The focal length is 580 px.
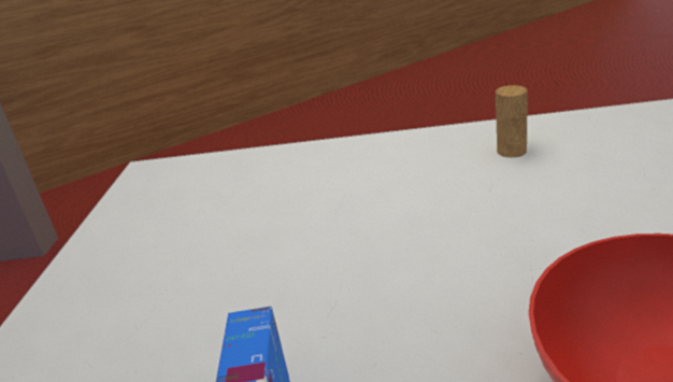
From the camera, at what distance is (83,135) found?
2.592 m

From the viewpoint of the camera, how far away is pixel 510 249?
0.522 metres

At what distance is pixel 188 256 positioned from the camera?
59.2cm

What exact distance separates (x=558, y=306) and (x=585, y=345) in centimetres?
3.2

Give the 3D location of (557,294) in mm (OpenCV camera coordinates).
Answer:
(154, 72, 400)

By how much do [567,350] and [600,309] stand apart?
1.97 inches

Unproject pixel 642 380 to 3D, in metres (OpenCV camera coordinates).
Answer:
(0.199, 0.123, 0.370)

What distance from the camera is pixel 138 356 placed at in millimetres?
475

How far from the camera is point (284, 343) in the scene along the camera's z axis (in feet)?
1.511

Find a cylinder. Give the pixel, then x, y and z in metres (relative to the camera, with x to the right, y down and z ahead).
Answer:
(511, 121), at (0.200, -0.080, 0.653)

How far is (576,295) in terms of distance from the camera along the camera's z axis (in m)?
0.408

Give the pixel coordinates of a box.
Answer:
[253, 377]

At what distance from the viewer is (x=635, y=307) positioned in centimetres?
41.1

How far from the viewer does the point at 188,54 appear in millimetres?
2724
